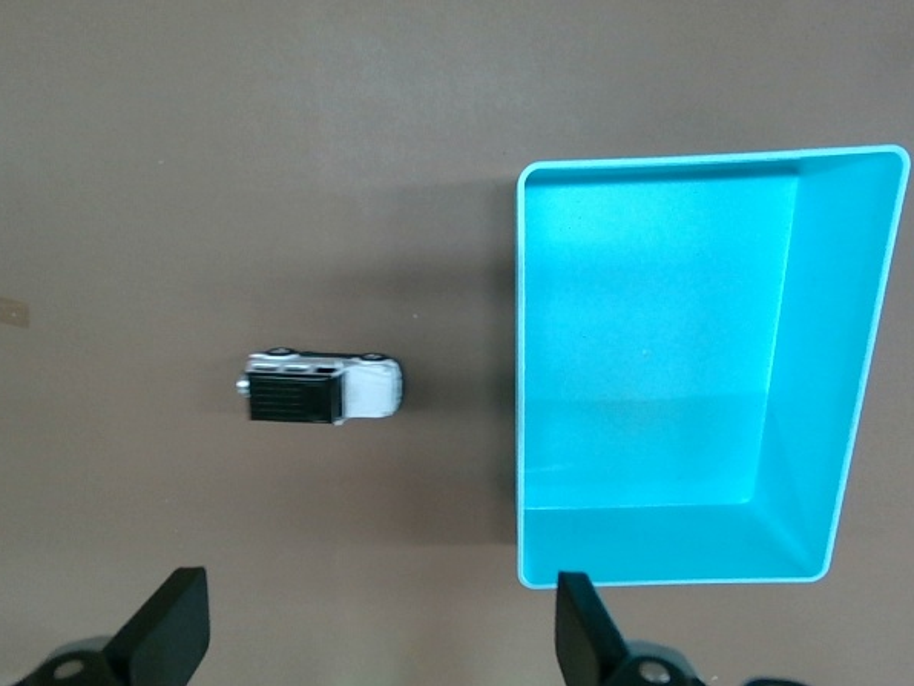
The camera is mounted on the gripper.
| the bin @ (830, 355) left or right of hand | Right. |
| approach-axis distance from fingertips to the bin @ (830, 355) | 27.4 cm. |
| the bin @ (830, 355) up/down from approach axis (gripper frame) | 3.9 cm up. |
